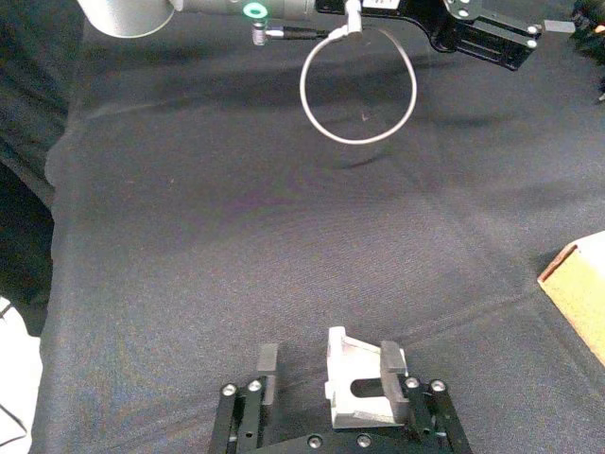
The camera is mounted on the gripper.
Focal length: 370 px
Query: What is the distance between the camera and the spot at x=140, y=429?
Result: About 174 millimetres.
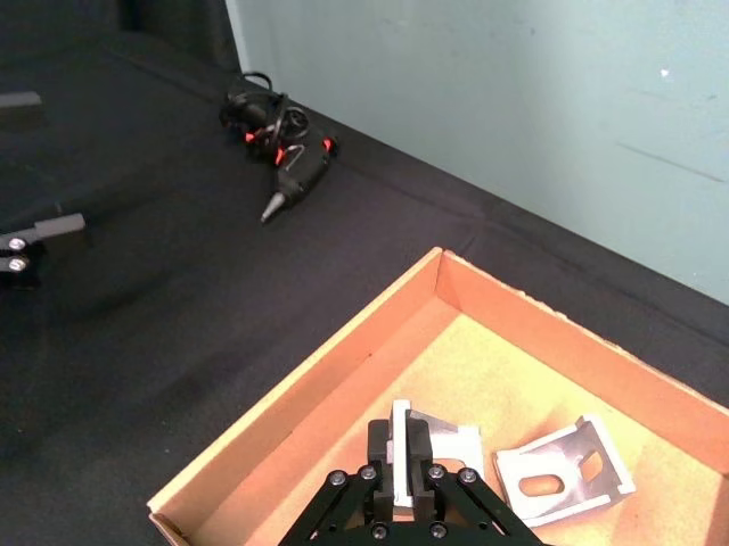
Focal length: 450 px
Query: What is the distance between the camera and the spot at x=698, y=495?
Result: About 220 millimetres.
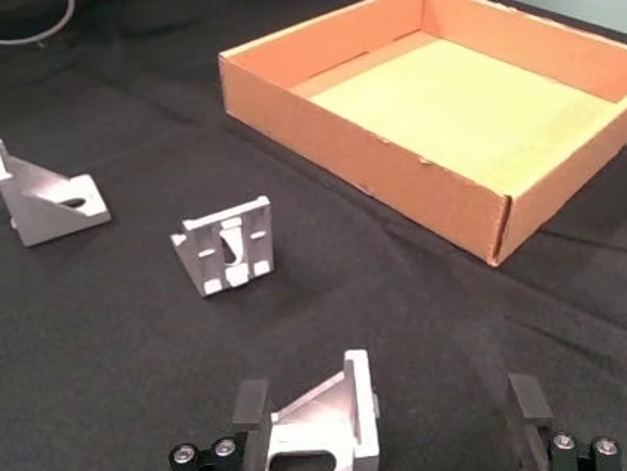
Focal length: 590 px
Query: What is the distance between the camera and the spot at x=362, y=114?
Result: About 368 millimetres.
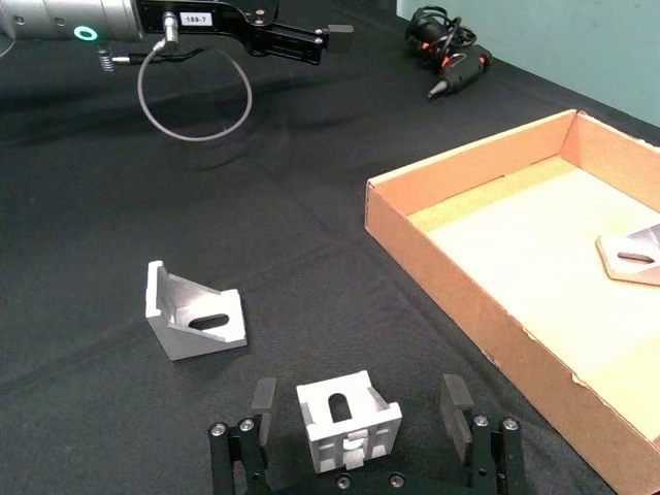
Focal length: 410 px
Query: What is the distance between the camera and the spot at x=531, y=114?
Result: About 402 millimetres.
